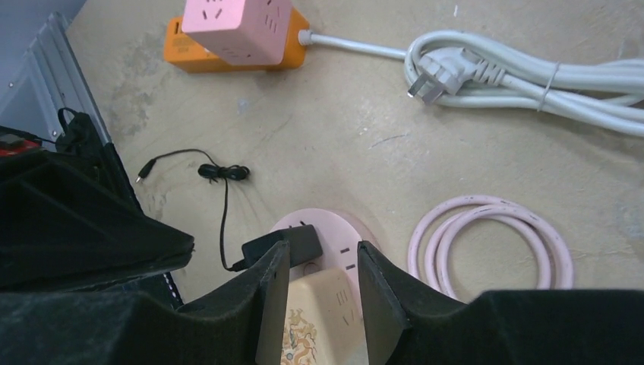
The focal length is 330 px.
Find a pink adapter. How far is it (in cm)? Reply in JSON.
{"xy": [238, 26], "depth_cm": 23.5}
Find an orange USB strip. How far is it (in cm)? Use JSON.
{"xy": [186, 55], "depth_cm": 33.7}
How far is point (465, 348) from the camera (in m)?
0.04
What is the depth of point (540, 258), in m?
0.22
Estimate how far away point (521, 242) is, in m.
0.23
